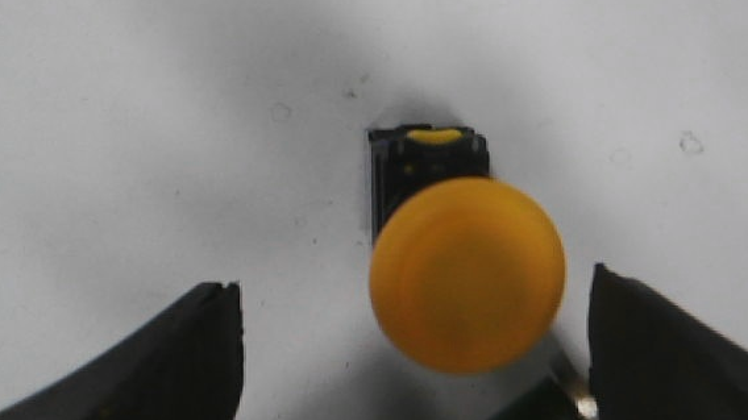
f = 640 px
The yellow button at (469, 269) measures 3.8cm across.
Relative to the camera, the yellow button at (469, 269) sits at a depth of 12.2cm.
